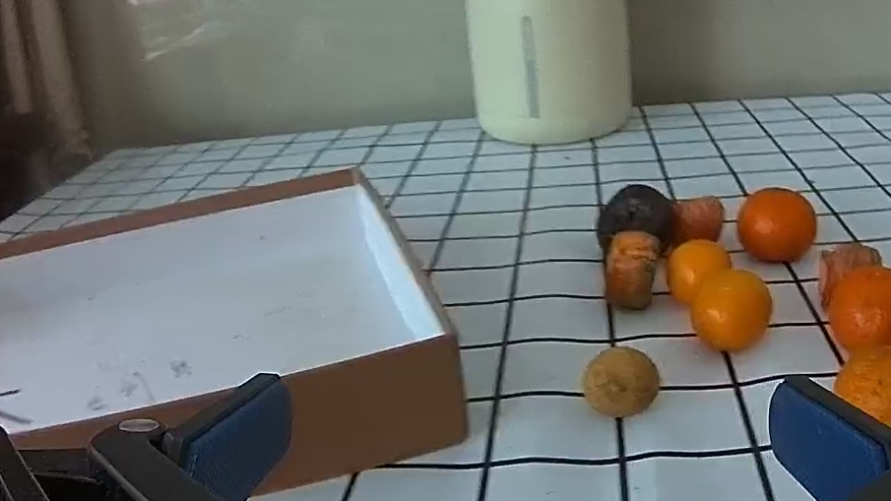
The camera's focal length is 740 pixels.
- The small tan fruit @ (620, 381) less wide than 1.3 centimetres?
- no
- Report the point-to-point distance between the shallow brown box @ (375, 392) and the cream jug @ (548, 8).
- 38.9 centimetres
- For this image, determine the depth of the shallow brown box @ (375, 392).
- 23.7 centimetres
